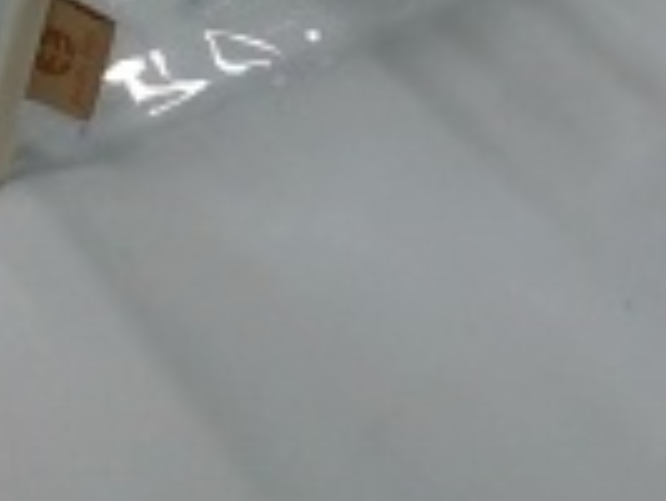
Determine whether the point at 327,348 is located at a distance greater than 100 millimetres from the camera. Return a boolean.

true

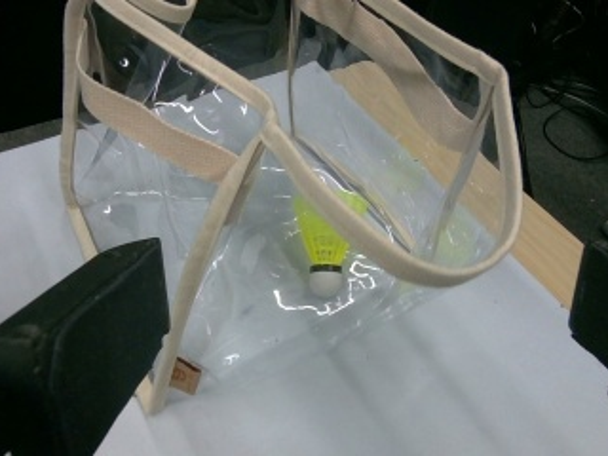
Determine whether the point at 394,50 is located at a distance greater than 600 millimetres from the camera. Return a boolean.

false

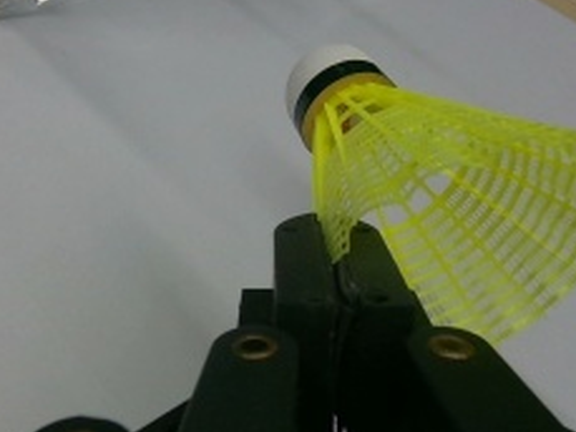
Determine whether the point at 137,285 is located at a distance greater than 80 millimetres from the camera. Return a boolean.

true

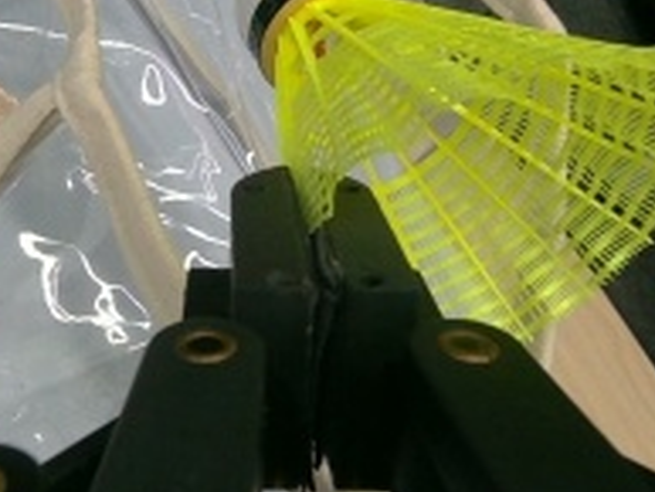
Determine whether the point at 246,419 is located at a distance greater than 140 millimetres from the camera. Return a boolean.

false

